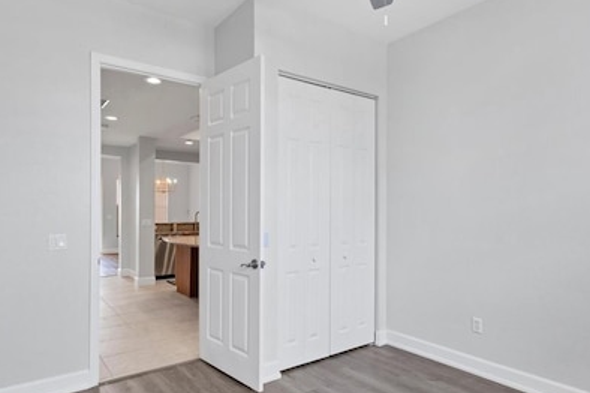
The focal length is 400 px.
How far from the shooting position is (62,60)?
2843mm

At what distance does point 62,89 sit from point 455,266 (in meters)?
3.35

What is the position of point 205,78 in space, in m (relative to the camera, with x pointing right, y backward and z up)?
(-0.78, -3.51, 1.03)

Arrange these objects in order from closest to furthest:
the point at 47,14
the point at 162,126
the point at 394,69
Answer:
the point at 47,14, the point at 394,69, the point at 162,126

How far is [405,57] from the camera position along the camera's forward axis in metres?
3.85

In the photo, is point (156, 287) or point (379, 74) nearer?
point (379, 74)

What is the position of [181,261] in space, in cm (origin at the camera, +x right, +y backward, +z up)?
(-184, -643, -106)

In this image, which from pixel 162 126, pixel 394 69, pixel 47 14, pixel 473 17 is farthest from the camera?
pixel 162 126

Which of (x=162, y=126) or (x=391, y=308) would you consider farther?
(x=162, y=126)

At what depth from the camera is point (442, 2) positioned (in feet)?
10.7

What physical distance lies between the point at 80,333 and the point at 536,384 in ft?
10.8

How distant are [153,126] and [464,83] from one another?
503 centimetres

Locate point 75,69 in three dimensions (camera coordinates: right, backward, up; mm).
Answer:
(-1604, -2897, 922)

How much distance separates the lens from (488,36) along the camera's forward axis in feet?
10.6

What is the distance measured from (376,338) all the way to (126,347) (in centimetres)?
238

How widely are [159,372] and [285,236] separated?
1475 mm

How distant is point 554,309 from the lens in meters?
2.81

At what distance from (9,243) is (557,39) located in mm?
3973

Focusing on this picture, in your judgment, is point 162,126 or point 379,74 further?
point 162,126

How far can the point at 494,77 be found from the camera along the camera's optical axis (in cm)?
320

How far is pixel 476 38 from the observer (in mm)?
3307

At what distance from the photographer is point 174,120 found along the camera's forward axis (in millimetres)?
6295

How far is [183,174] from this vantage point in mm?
12101
